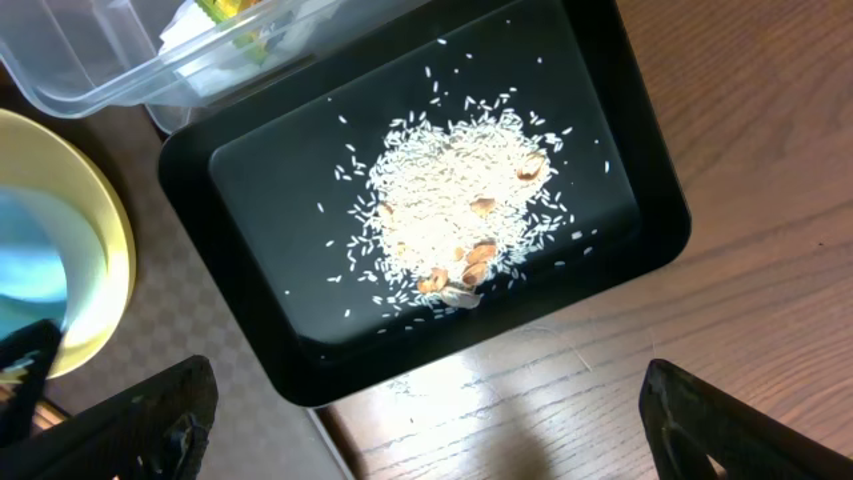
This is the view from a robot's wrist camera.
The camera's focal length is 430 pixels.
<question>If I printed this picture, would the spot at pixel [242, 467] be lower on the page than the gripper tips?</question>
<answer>yes</answer>
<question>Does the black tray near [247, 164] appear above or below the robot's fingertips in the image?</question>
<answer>above</answer>
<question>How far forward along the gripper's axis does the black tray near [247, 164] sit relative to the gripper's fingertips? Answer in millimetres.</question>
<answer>205</answer>
